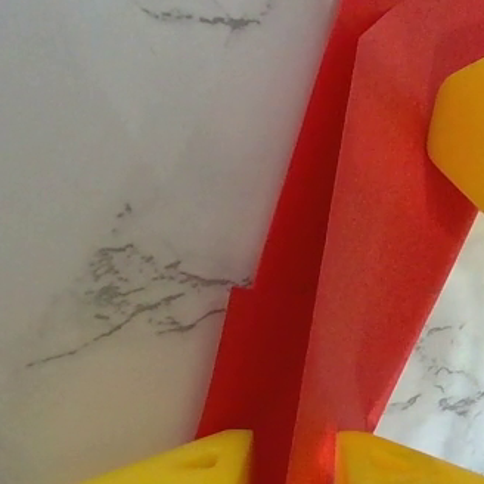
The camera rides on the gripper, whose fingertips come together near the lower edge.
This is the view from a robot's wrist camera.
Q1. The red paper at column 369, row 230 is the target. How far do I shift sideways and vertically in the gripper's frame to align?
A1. The sideways and vertical offset from the gripper's axis to the red paper at column 369, row 230 is 0.5 inches right and 1.1 inches up.

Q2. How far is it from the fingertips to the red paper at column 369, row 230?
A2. The distance separating the red paper at column 369, row 230 from the fingertips is 1.6 inches.

